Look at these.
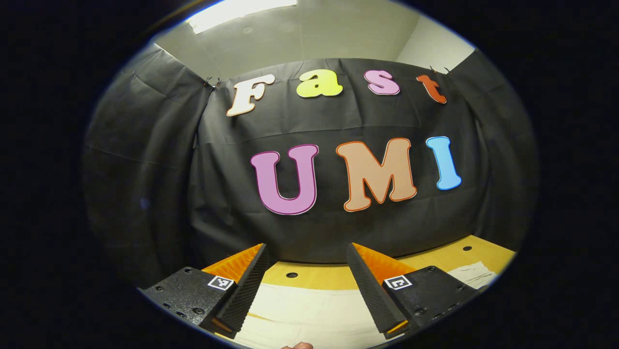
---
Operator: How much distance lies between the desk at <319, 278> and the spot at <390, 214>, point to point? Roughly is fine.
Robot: 42 cm
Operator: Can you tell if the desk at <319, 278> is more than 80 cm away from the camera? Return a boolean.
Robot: false
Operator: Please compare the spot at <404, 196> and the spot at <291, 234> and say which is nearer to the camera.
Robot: the spot at <404, 196>
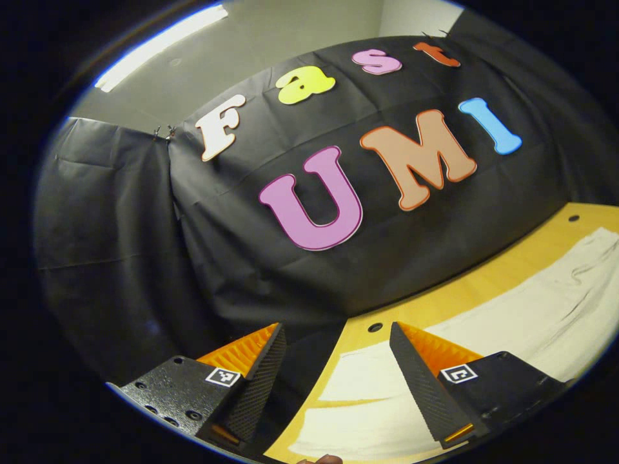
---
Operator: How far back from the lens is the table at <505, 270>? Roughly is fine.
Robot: 40 cm
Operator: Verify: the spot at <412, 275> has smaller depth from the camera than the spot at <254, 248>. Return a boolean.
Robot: true
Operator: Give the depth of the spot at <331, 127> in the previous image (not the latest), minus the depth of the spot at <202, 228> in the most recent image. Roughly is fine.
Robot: -13 cm
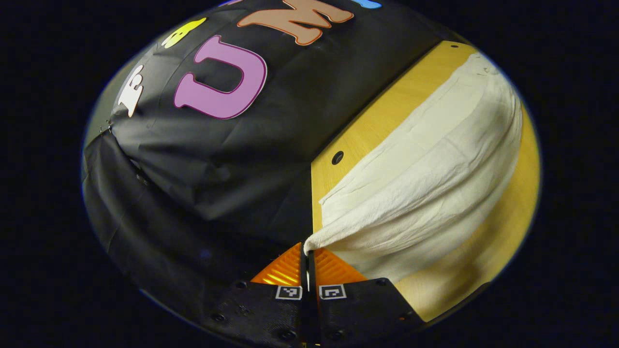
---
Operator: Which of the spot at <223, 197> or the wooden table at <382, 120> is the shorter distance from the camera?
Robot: the wooden table at <382, 120>
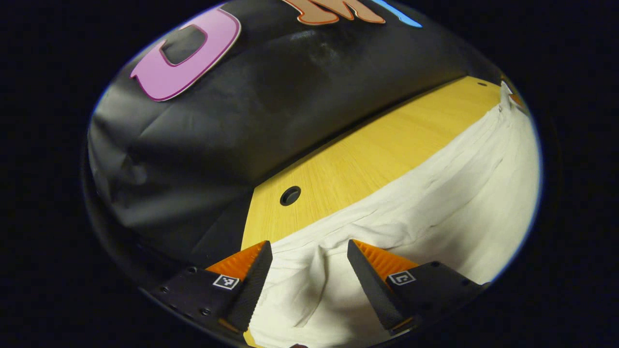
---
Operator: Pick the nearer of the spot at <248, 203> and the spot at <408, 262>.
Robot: the spot at <408, 262>
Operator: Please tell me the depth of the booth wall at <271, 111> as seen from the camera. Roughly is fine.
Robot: 28 cm
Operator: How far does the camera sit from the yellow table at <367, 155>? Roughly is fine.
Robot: 27 cm
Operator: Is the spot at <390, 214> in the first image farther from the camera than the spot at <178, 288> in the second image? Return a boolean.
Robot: false
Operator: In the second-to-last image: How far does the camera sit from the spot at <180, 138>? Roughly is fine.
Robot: 40 cm
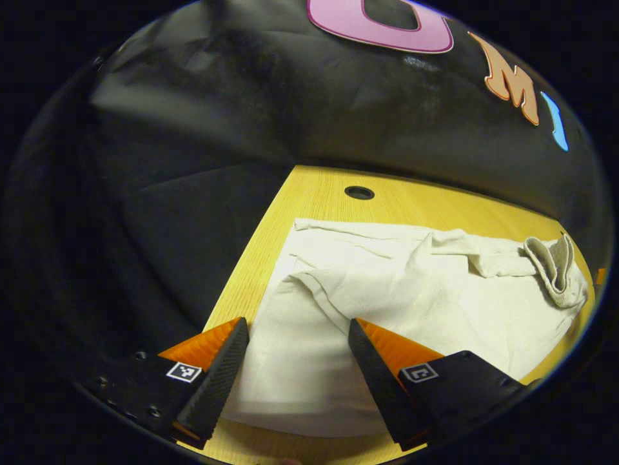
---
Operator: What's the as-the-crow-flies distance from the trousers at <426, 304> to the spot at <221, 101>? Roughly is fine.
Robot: 47 cm
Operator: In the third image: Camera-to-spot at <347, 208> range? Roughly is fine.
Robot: 33 cm
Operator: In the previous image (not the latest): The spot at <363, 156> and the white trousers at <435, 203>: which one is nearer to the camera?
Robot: the white trousers at <435, 203>
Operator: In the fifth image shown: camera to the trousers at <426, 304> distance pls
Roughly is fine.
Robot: 15 cm
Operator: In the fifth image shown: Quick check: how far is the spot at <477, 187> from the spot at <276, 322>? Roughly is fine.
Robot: 59 cm
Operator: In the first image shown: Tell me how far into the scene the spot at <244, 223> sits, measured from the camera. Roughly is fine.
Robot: 68 cm
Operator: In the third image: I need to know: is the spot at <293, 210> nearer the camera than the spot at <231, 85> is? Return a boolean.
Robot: false
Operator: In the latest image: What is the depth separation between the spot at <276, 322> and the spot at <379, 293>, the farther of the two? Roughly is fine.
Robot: 2 cm
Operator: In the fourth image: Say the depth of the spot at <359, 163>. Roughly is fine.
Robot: 26 cm
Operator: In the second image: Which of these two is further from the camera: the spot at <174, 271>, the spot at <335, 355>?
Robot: the spot at <174, 271>
